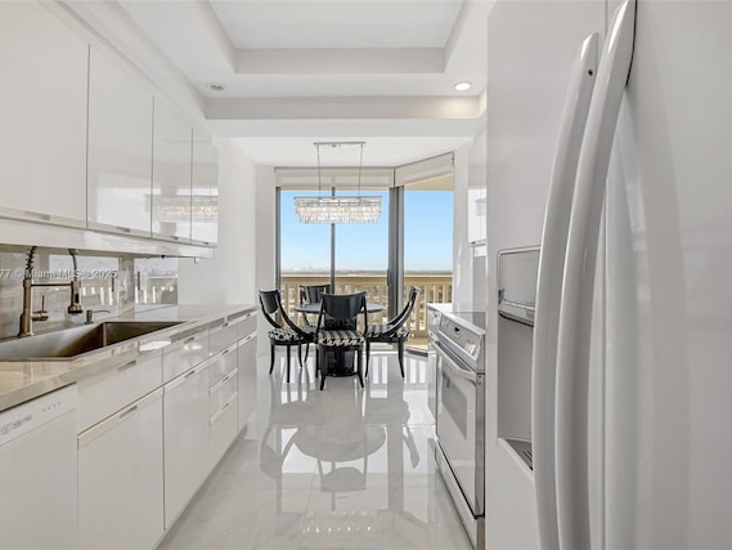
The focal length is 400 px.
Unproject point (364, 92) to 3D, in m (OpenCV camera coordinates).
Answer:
(-0.01, -1.43, 3.12)

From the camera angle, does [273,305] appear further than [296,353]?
No

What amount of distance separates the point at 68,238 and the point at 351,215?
336 cm

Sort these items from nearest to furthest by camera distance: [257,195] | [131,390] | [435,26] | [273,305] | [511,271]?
1. [511,271]
2. [131,390]
3. [435,26]
4. [273,305]
5. [257,195]

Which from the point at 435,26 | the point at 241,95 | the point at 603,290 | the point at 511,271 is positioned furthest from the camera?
the point at 241,95

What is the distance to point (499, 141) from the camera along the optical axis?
94 cm

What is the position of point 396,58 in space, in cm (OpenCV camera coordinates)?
(22, -151, 280)

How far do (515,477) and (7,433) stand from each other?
46.8 inches

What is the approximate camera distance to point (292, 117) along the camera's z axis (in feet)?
10.6

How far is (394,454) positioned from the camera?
2.70m

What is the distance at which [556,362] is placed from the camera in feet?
1.74

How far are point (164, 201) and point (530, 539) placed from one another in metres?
2.39

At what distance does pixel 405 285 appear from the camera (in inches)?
241

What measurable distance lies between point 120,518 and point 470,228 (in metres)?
2.83

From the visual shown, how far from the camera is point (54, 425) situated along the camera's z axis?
1127mm

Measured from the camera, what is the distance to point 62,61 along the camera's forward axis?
1534mm

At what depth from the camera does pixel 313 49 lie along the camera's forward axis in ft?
9.14

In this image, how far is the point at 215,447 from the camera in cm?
228

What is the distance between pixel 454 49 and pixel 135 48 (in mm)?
1905

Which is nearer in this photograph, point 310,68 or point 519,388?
point 519,388

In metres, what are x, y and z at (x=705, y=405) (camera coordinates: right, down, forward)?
(0.32, 0.12, 0.38)

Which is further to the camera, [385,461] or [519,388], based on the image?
[385,461]

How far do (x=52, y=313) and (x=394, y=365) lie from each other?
378 centimetres
